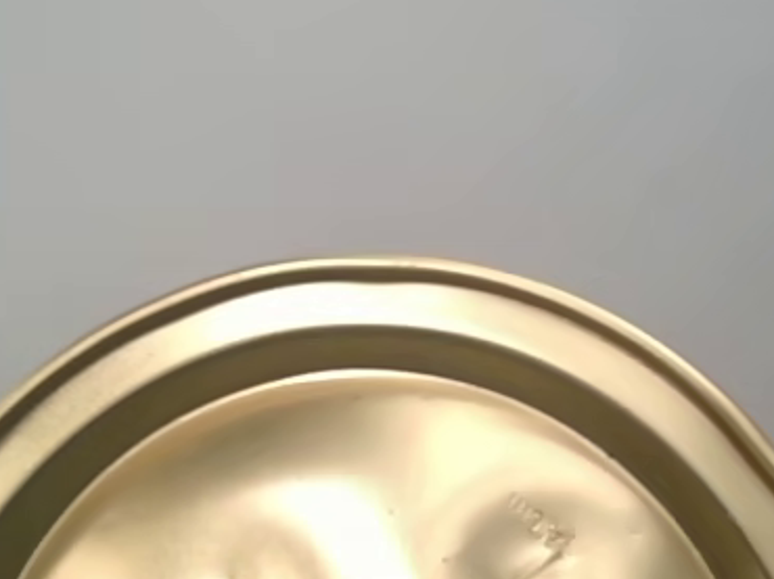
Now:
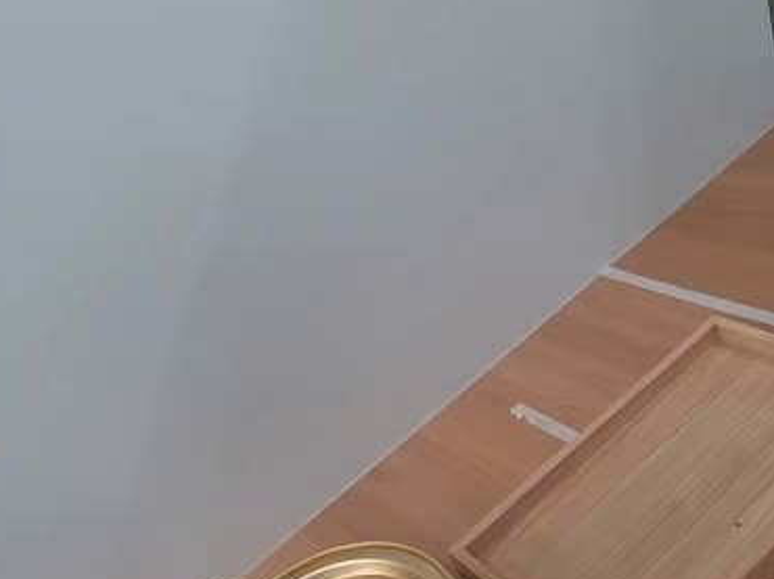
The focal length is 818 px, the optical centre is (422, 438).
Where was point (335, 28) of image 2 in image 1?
out of view
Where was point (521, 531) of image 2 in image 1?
out of view
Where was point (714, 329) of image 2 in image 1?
out of view
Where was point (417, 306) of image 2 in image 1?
out of view
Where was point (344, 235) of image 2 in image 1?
out of view
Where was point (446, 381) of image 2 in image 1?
out of view
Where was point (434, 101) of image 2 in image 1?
out of view
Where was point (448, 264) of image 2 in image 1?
out of view
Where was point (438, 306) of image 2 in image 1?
out of view
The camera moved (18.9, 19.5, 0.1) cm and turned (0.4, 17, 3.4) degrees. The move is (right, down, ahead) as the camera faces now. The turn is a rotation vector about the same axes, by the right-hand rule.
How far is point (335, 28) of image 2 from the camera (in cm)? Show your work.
Match in image 1: out of view, so can't triangulate
Depth ≈ 50.7 cm
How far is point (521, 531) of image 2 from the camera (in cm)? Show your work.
Match in image 1: out of view, so can't triangulate
Depth ≈ 53.6 cm
